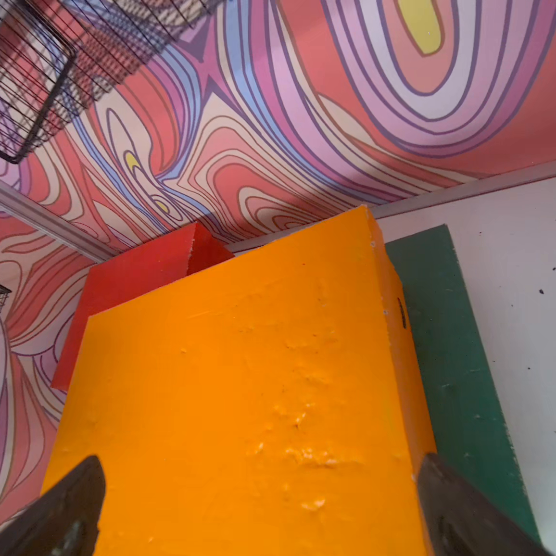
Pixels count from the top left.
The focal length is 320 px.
the orange lid @ x=242, y=424/the dark green shoebox @ x=452, y=349 closer to jaws = the orange lid
